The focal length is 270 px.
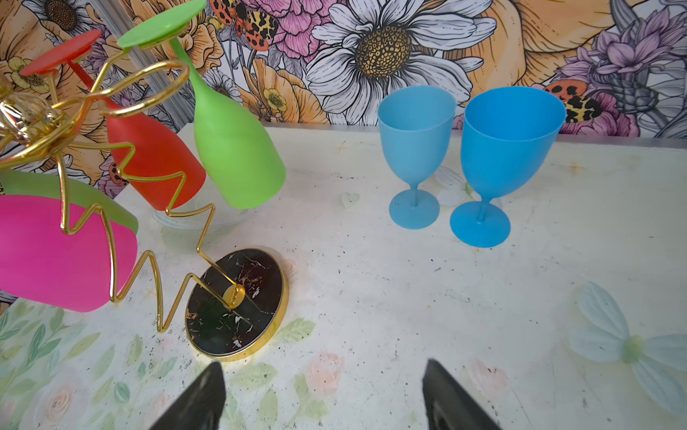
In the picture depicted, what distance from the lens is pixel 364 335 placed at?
340 mm

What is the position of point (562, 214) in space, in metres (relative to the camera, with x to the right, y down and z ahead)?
(0.290, -0.001, 0.388)

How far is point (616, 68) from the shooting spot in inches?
16.06

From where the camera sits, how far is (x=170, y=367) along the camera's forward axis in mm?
358

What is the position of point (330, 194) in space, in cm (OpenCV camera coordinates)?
(-2.6, -3.3, 49.2)

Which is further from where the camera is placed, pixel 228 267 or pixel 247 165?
pixel 228 267

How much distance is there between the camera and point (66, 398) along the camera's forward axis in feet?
1.173

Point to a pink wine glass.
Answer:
[38, 253]

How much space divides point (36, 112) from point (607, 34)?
0.603 metres

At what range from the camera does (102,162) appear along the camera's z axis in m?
0.640

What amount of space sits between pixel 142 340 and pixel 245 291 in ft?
0.601

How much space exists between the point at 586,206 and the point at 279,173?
40.5 cm

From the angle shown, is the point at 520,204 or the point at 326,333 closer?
the point at 326,333

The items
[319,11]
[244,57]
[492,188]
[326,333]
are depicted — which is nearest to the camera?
[492,188]

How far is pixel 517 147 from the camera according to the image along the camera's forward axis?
255 mm

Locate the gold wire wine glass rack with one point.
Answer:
(237, 304)

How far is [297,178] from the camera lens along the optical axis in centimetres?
53.5

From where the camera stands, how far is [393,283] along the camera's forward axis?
37.3cm

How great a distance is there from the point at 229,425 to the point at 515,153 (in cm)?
40.9
